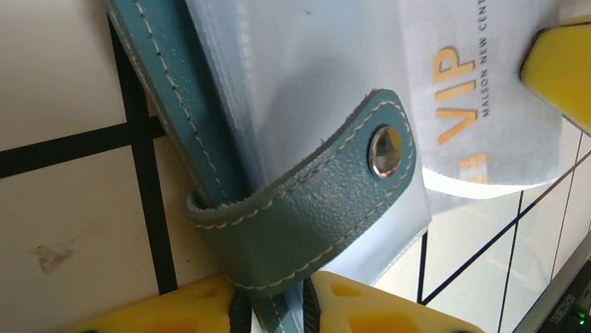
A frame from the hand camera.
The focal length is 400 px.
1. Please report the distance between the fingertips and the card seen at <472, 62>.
Measured at the fingertips, my distance to the card seen at <472, 62> is 3.1 in.
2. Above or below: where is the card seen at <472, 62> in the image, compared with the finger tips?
The card seen at <472, 62> appears above the finger tips in the image.
